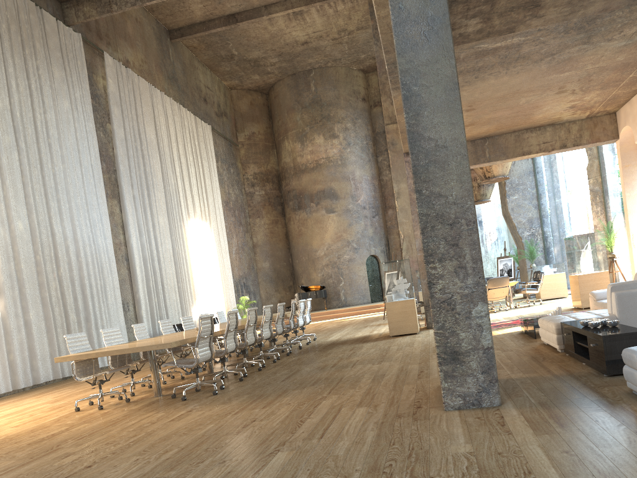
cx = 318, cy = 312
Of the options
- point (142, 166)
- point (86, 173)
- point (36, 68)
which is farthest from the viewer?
point (142, 166)

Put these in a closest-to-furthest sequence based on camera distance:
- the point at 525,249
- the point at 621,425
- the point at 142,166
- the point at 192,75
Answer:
1. the point at 621,425
2. the point at 142,166
3. the point at 525,249
4. the point at 192,75

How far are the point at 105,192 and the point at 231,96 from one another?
1401cm

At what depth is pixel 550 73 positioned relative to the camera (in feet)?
26.7

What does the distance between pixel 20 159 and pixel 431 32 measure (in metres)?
10.2

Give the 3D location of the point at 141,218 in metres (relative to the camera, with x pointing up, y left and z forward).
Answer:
(2.78, 5.18, 16.02)

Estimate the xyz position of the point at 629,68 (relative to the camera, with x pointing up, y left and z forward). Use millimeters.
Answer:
(3772, -4812, 8450)

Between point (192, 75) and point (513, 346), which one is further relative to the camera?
point (192, 75)

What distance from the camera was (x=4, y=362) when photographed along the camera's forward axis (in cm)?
1031

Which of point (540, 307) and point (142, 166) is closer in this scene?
point (540, 307)

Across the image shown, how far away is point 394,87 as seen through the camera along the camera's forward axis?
780cm

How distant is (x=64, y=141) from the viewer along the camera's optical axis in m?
13.1

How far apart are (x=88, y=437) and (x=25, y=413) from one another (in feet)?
9.88

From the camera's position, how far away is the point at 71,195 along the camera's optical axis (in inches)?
508

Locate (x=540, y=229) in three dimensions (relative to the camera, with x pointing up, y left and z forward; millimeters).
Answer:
(2643, -7067, 17420)

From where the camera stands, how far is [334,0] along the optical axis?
1914 cm

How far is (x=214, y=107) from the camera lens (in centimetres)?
2408

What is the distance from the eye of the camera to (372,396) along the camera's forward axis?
17.7 feet

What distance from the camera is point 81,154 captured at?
1367 cm

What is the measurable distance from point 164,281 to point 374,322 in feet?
21.7

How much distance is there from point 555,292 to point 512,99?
7880 mm

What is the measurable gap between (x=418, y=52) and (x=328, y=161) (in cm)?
2195

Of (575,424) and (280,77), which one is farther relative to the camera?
(280,77)
